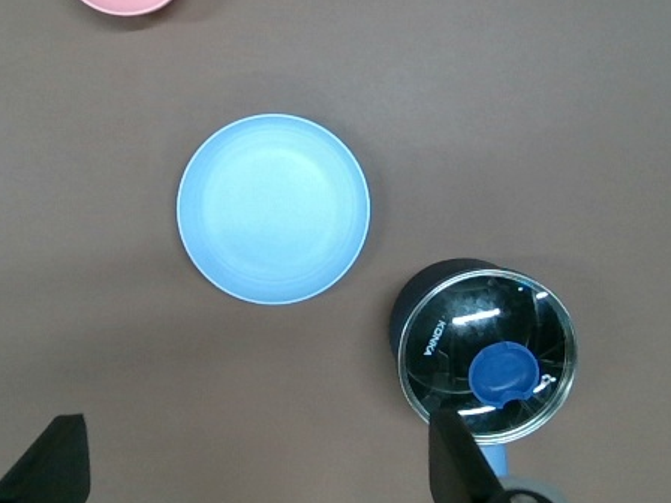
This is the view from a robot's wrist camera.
The camera is separated from the spot at pixel (629, 318) by 66.0cm.
The spot at pixel (108, 187) is at a depth of 60.3cm.
Depth-wise, of the spot at pixel (492, 422) and the spot at pixel (333, 366), the nearer is the spot at pixel (492, 422).
The spot at pixel (361, 358) is at a depth of 64.9cm.
